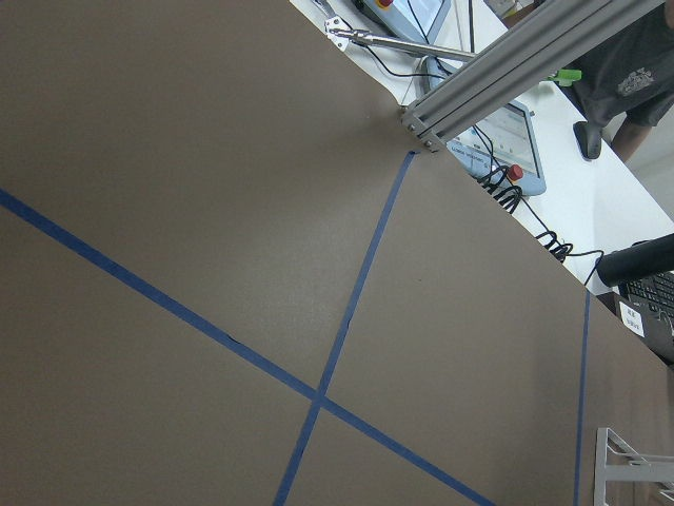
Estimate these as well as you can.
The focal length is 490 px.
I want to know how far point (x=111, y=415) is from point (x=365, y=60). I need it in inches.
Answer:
roughly 26.5 in
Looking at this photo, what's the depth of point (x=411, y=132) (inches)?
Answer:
The camera is 25.1 in from point (x=411, y=132).
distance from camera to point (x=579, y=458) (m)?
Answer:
0.639 m from the camera.
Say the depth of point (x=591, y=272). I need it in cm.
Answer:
Close to 104.3 cm.
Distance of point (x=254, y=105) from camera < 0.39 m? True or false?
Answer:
False.
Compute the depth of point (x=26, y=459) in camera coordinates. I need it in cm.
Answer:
Roughly 30.1 cm from the viewpoint.
